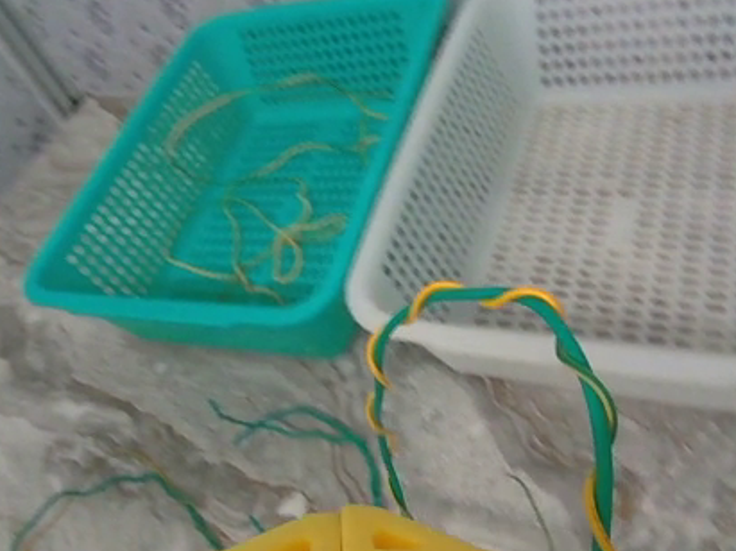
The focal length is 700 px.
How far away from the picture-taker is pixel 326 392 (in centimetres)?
49.6

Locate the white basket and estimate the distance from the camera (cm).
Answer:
(618, 358), 33.5 cm

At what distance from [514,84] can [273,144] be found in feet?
0.789

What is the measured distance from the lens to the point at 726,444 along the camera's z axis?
39.8cm

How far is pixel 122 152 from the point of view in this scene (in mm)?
587

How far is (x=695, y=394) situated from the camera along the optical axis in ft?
1.250

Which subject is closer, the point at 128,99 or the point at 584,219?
the point at 584,219

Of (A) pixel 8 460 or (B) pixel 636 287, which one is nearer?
(B) pixel 636 287

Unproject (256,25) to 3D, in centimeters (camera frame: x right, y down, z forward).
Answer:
(-10.7, -23.9, 66.5)

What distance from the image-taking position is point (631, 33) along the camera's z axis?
0.553m

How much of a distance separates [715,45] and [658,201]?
13.5 cm

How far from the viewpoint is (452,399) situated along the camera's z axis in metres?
0.464

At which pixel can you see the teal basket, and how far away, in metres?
(190, 317), 0.434 metres

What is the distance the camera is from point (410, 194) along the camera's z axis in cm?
46.2

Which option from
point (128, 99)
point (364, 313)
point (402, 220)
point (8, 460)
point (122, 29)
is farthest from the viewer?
point (128, 99)

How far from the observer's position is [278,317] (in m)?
0.412

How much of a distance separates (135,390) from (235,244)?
0.152 metres

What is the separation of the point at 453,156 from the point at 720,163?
191 mm

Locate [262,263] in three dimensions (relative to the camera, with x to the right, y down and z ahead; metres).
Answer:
(-0.090, -0.010, 0.588)

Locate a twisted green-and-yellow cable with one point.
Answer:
[600,442]
